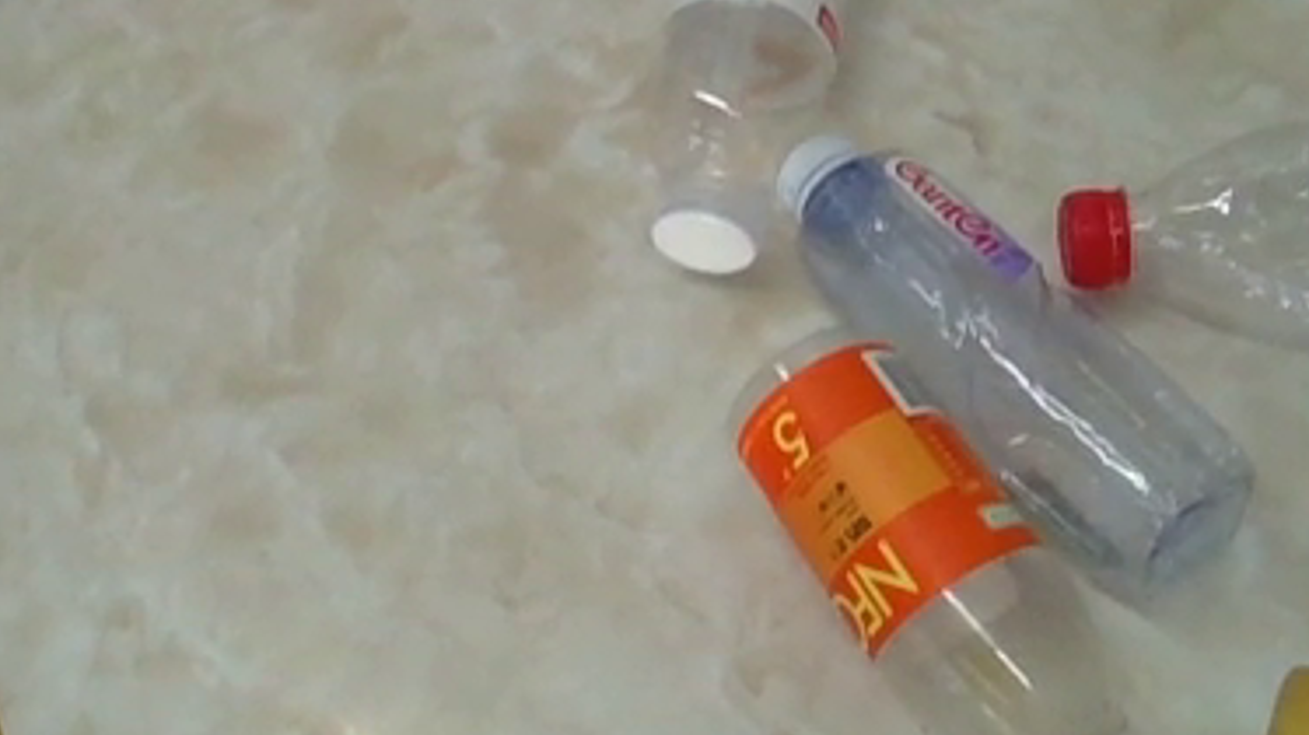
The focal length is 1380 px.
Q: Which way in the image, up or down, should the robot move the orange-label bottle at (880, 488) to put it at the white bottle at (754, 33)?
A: up
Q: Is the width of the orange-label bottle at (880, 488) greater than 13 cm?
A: no
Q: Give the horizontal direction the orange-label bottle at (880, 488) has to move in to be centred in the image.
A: left
